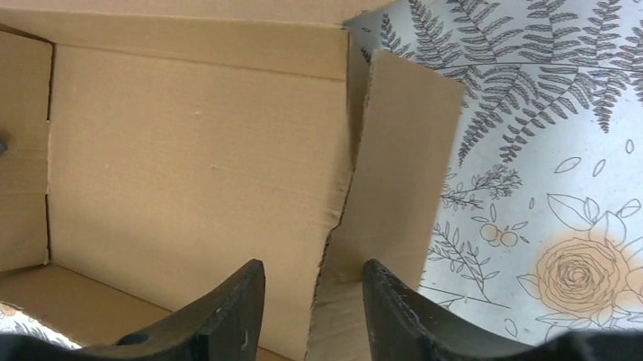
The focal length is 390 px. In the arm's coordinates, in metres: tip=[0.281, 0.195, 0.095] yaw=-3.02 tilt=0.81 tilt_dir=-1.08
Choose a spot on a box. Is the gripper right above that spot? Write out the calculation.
Box: pixel (203, 156)
Going straight down, the gripper lands at: (367, 232)
Offset right in the image ~ -0.106 m
Offset up in the image ~ 0.046 m
Image right, in the arm's axes = (cos(yaw), sin(yaw)) = (cos(-3.02), sin(-3.02)) = (-0.993, -0.121)
Image up, in the arm's axes = (-sin(yaw), cos(yaw)) = (0.121, -0.993)
Move = offset right * image right + offset up * image up = -0.106 * (-0.993, -0.121) + 0.046 * (0.121, -0.993) = (0.111, -0.033) m
New position = tip + move = (0.281, 0.195) + (0.111, -0.033) = (0.392, 0.162) m
Length of the move = sqrt(0.111**2 + (-0.033)**2) = 0.116 m
Lined up (within 0.02 m)? 0.116 >= 0.02, so no
